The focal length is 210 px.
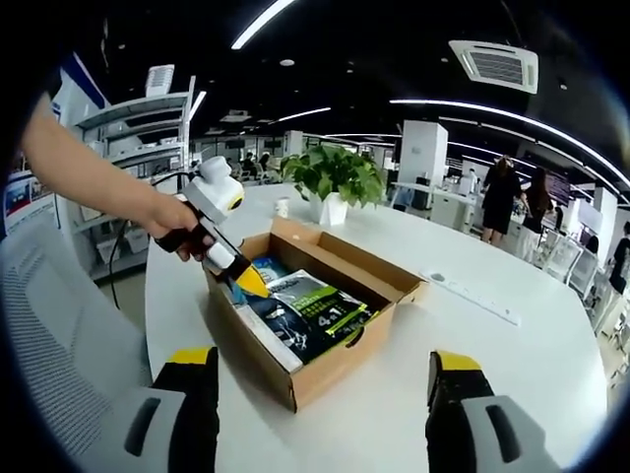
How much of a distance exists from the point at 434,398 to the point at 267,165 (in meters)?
6.030

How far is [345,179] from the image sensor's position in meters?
0.669

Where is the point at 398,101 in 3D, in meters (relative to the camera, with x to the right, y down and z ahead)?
(1.600, -3.238, 3.312)

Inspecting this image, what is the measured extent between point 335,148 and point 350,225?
311 mm

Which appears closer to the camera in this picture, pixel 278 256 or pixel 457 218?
pixel 278 256

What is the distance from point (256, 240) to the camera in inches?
15.87

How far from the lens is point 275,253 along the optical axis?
425 mm

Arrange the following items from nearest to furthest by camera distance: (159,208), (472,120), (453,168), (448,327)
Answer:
(159,208), (448,327), (472,120), (453,168)

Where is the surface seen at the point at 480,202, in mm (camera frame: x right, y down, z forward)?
(2232, -725, 2246)

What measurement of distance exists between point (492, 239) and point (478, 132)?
14.450 feet

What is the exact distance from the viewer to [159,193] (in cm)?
22.0

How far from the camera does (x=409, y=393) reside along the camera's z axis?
204 millimetres

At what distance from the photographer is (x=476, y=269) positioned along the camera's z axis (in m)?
0.525

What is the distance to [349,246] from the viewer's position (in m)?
0.474

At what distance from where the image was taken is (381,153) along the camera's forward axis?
5699mm

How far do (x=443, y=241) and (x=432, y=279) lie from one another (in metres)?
0.354

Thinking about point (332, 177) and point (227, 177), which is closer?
point (227, 177)
